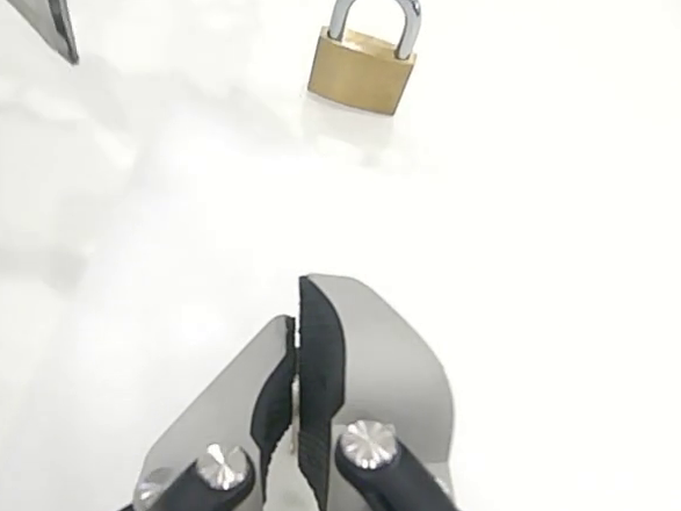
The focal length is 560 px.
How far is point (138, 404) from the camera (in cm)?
19.6
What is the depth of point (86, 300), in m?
0.21
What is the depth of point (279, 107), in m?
0.26
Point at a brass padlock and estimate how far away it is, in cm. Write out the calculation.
Pixel: (357, 71)
Opposite edges: (323, 29), (413, 51)
Span in pixels = sqrt((413 - 323)**2 + (51 - 29)**2) = 93 px
Physical span ~ 4.0 cm
Depth = focal length * physical span / span in pixels = 560 * 4.0 / 93 = 24.1 cm
